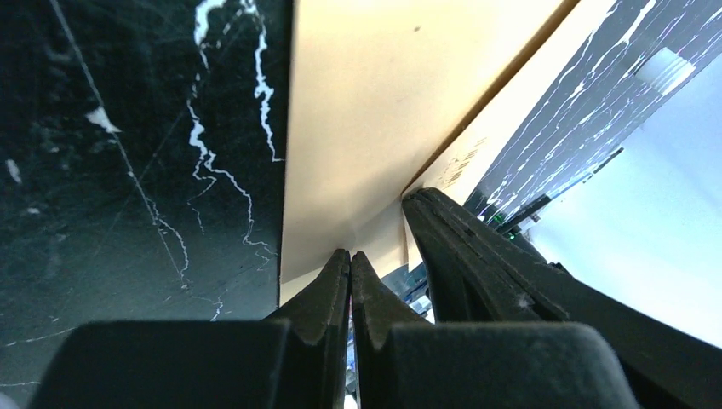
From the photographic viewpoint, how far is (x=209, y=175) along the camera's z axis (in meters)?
0.070

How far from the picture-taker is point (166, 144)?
5.8 cm

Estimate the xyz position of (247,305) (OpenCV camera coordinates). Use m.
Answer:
(-0.039, 0.036, 0.136)

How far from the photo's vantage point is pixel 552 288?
0.107 meters

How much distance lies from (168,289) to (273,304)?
64 mm

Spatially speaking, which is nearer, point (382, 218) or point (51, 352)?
point (51, 352)

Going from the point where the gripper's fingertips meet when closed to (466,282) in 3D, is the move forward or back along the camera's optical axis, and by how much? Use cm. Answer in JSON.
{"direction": "back", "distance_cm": 2.8}

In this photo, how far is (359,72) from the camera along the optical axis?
0.071m

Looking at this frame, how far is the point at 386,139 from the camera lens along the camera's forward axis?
9.8 cm

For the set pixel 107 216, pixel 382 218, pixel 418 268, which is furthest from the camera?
pixel 418 268

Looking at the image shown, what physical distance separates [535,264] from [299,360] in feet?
0.309

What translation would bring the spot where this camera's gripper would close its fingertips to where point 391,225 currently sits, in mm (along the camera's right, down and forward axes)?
(18, -10, 8)

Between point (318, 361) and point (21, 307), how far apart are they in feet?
0.197

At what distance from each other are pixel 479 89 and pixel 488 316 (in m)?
0.068

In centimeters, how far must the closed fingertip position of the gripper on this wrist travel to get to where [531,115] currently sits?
10.2

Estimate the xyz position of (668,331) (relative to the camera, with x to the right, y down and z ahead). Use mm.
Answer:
(83, 32, 96)

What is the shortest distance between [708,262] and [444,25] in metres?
0.720

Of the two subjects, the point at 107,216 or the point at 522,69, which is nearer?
the point at 107,216

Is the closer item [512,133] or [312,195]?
[312,195]

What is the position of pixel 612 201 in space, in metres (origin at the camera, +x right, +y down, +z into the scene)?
(0.449, -0.011, 0.633)

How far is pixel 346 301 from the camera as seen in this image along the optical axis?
0.099m

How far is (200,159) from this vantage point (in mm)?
65

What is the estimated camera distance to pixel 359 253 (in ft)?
0.436

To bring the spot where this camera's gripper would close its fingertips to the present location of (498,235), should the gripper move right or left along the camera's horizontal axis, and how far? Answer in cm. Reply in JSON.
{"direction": "right", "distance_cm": 5.0}

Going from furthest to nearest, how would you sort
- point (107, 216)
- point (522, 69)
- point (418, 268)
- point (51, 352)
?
point (418, 268) → point (522, 69) → point (51, 352) → point (107, 216)

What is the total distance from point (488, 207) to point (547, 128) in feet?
0.306

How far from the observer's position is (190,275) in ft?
0.310
